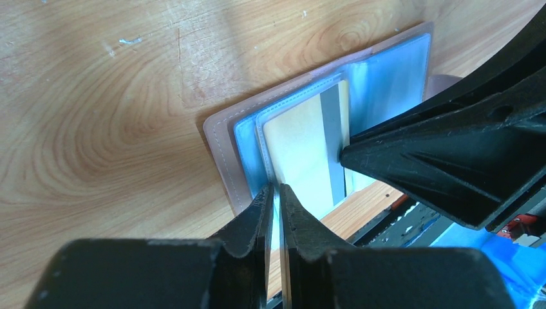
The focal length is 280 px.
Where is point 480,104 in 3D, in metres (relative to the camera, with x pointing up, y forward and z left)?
(0.023, 0.121, -0.089)

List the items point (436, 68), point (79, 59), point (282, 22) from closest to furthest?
point (79, 59)
point (282, 22)
point (436, 68)

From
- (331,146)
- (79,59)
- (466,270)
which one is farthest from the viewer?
(331,146)

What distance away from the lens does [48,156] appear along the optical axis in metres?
0.094

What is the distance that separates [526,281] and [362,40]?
0.714 m

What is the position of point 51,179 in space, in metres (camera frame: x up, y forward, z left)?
(-0.008, 0.098, 0.080)

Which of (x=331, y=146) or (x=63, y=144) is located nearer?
(x=63, y=144)

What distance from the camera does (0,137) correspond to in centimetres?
8.5

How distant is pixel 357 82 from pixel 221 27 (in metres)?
0.082

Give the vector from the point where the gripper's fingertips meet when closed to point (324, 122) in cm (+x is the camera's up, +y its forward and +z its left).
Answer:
(3.6, 0.1, -2.7)

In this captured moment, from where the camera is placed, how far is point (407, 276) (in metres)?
0.032

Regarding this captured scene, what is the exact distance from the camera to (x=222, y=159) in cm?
13.2

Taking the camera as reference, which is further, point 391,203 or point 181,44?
point 391,203

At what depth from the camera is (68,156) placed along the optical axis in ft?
0.319

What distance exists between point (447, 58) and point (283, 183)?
0.164m

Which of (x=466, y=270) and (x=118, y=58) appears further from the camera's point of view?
(x=118, y=58)

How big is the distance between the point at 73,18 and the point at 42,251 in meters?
0.087

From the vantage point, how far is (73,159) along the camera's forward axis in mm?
99

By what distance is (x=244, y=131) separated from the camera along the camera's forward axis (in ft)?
0.417

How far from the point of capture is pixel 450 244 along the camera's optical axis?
45.1 centimetres

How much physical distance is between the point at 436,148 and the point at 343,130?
49mm

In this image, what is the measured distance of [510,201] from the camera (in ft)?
0.407

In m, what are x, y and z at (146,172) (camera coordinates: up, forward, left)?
(-0.007, 0.116, 0.055)

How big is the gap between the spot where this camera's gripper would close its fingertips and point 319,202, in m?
0.040

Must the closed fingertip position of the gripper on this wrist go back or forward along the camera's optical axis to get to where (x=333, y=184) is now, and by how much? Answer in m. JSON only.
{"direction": "forward", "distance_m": 0.028}

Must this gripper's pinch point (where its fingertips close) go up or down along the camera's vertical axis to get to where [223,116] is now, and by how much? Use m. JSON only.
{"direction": "up", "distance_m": 0.035}

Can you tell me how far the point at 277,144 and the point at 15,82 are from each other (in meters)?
0.097
